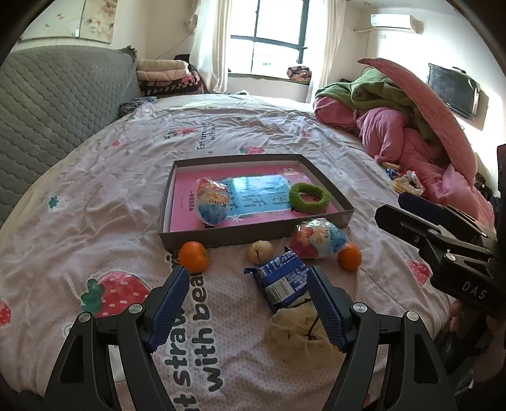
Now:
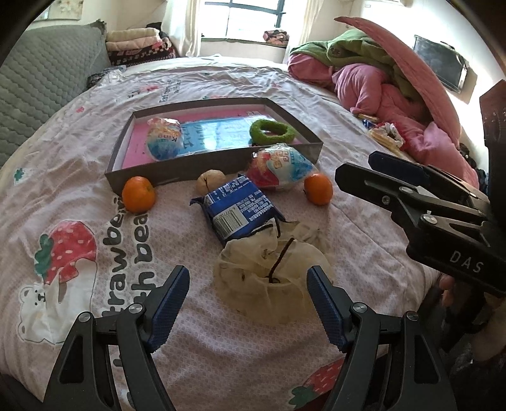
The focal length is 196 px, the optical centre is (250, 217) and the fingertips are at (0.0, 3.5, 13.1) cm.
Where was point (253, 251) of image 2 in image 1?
[297, 317]
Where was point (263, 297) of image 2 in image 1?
[303, 350]
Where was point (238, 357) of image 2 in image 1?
[283, 394]
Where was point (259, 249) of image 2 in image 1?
[302, 316]
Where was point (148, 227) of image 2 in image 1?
[205, 289]
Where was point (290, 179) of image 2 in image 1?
[327, 252]
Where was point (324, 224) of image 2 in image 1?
[352, 288]
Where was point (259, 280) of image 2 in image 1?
[300, 338]
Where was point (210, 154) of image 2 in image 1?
[259, 225]
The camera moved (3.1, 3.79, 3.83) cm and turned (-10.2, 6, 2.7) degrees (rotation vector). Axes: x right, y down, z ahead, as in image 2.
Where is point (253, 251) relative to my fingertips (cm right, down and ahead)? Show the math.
Match in image 1: (297, 317)
Lens distortion: too large to triangulate
Depth ≈ 13.4 cm
Right of the camera = (x - centre x) · depth / focal length = (253 - 250) · 13.4 / 196 = 0.2 cm
Down from the camera = (y - centre y) · depth / focal length = (251 - 217) · 13.4 / 196 = 2.3 cm
Offset = (right, down, depth) - fingertips = (0.2, 2.3, 13.4) - (0.0, 3.5, 13.1) = (0.2, -1.2, 0.3) cm
Would closing now pinch that exact spot? maybe
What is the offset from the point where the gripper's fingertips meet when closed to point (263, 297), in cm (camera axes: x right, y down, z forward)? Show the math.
Match in image 1: (303, 350)
Lens distortion: too large to triangulate
Depth ≈ 13.1 cm
Right of the camera ≈ 0.9 cm
Down from the camera ≈ 5.7 cm
Offset = (right, down, depth) - fingertips = (0.9, 5.7, 13.1) - (0.0, 3.5, 13.1) = (0.9, 2.2, 0.0) cm
Would closing now pinch that exact spot? no
